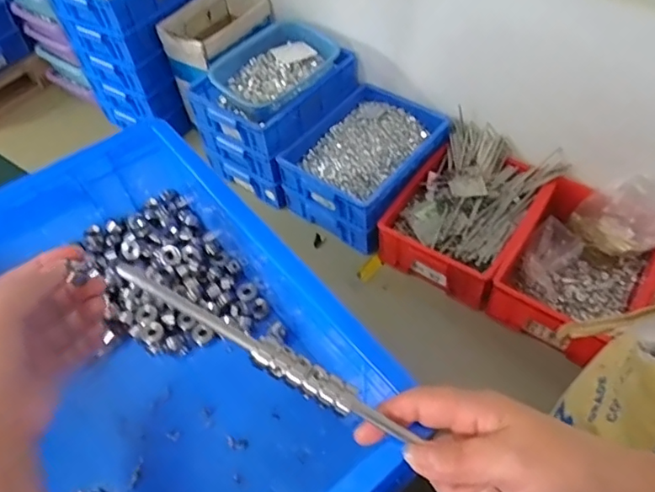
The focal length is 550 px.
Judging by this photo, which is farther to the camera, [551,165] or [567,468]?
[551,165]

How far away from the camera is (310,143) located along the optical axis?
5.137 feet

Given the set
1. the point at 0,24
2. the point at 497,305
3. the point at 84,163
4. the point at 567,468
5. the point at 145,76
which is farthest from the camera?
the point at 0,24

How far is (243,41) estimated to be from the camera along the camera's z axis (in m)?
1.66

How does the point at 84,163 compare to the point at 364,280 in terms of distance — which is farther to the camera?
the point at 364,280

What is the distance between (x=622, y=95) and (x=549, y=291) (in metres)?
0.50

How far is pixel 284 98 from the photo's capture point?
150.9 centimetres

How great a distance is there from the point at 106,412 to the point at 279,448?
15.2 cm

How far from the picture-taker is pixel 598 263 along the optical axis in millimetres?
1417

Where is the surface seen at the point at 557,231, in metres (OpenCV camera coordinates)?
(0.614, -0.040, 1.458)

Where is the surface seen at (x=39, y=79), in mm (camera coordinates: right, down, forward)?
(-1121, -650, 2133)

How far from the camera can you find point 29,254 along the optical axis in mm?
566

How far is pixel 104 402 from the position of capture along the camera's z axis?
480 mm

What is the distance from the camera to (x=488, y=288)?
1.30m

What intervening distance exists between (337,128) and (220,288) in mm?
1169

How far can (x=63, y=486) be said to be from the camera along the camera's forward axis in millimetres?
443

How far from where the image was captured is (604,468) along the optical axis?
310 millimetres

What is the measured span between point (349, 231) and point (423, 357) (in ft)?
1.26

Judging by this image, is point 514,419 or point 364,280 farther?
point 364,280

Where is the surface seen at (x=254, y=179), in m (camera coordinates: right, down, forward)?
(-0.215, -0.197, 1.629)

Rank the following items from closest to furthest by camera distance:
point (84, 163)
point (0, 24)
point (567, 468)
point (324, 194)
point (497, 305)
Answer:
point (567, 468)
point (84, 163)
point (497, 305)
point (324, 194)
point (0, 24)

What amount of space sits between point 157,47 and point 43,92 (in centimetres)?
76.3

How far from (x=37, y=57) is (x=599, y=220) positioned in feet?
6.65
